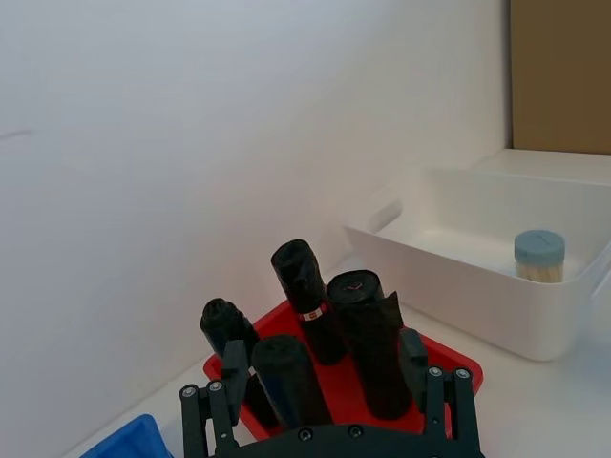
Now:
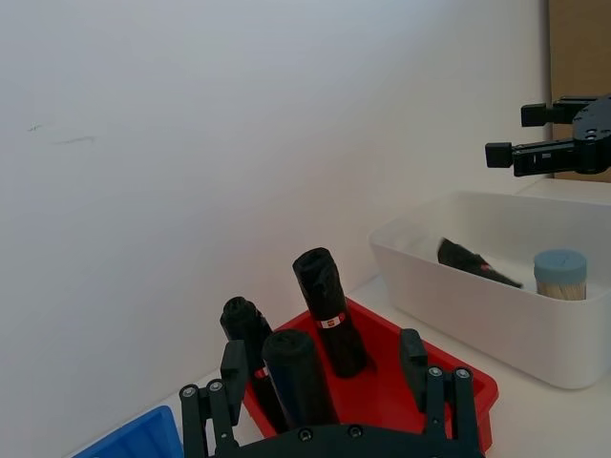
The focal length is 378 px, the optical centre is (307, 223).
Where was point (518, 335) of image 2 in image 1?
[497, 314]
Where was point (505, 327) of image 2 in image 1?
[484, 307]
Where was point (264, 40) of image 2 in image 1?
[223, 14]
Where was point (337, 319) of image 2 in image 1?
[319, 310]
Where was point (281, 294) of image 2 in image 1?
[256, 283]
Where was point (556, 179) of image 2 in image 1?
[515, 150]
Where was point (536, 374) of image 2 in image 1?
[512, 349]
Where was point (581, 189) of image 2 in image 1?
[540, 158]
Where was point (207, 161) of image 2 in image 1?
[169, 151]
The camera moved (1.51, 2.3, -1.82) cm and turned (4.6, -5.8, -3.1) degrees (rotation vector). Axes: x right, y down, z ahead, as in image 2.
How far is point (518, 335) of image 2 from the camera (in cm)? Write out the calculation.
Same point in image 1: (497, 314)
Lens distortion: small
Corrected for the turn = (497, 314) rotated by (-4.6, 5.8, 3.1) degrees = (547, 366)
Parallax in y = 366 - 335 = 31 px
Pixels from centre = 366 - 223 = 143 px
Depth = (focal length × move down - pixels from centre × move ahead) / parallax = (378 × 2.3 - 143 × (-1.82)) / 31 = (869.4 - (-260.26)) / 31 = 1129.66 / 31 = 36.4 cm
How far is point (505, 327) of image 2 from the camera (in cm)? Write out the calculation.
Same point in image 1: (484, 307)
Lens distortion: small
Corrected for the turn = (484, 307) rotated by (-4.6, 5.8, 3.1) degrees = (532, 357)
Parallax in y = 357 - 327 = 30 px
Pixels from centre = 357 - 223 = 134 px
Depth = (focal length × move down - pixels from centre × move ahead) / parallax = (378 × 2.3 - 134 × (-1.82)) / 30 = (869.4 - (-243.88)) / 30 = 1113.28 / 30 = 37.1 cm
